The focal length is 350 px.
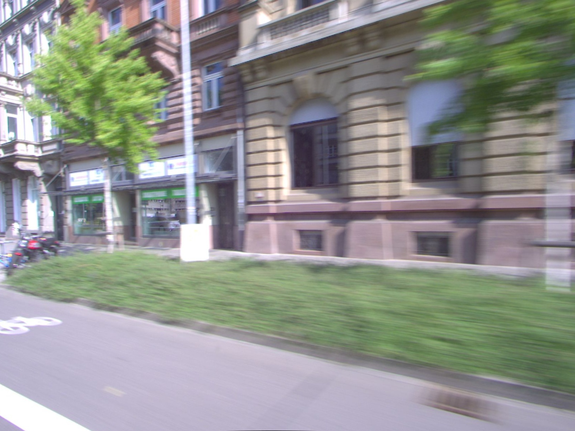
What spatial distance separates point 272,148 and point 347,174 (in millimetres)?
2815

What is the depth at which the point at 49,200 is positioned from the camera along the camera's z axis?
66.2 ft

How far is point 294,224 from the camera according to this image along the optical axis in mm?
11510

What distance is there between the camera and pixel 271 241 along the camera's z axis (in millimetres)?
11831

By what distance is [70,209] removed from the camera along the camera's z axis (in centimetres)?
1854

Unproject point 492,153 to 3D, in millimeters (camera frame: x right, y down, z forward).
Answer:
(4898, -1422, 8751)

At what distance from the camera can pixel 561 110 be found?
4881mm

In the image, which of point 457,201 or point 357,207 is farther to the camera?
point 357,207

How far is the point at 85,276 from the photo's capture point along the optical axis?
725 cm

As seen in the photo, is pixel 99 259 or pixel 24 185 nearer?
pixel 99 259

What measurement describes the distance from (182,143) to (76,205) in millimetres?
8661

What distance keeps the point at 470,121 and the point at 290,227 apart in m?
7.13

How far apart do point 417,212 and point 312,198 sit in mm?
3236

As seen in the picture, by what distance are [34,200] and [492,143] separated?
2409cm

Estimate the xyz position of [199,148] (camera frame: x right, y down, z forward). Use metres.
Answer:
(-3.39, -2.51, 13.57)

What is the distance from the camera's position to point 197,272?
6296 mm

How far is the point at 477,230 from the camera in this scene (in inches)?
354

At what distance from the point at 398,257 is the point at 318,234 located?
2581 millimetres

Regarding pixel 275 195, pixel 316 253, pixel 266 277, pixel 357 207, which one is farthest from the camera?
pixel 275 195

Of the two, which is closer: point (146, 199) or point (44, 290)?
point (44, 290)

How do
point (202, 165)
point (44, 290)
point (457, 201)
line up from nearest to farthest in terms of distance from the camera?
point (44, 290), point (457, 201), point (202, 165)

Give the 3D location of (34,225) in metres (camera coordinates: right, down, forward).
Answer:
(-15.72, 0.56, 21.16)

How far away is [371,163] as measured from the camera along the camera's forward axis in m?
10.2
